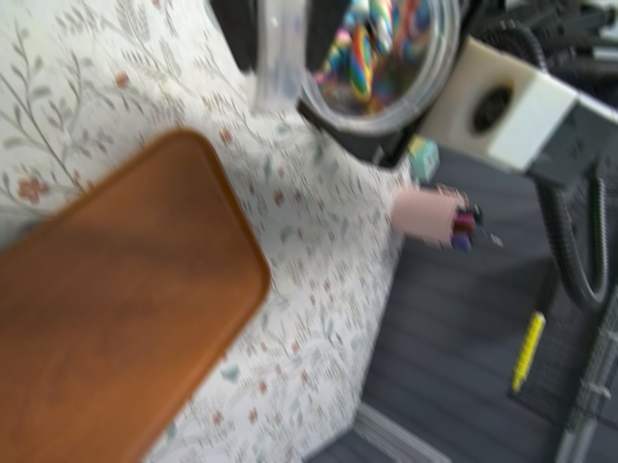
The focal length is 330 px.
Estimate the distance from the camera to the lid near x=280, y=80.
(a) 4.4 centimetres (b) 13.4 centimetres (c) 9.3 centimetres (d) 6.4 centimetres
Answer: c
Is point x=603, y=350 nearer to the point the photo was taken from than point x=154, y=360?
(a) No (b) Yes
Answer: a
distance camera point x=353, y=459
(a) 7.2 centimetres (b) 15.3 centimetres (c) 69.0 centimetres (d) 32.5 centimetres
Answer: c
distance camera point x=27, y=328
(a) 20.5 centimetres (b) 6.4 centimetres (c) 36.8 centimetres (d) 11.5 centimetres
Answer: a
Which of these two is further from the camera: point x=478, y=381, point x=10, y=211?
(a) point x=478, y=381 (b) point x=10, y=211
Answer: a
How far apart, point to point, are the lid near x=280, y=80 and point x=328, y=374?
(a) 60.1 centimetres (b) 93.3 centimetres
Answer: a
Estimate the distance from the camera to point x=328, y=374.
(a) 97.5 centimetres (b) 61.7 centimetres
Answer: b
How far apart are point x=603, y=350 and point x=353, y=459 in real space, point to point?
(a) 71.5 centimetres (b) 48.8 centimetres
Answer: b
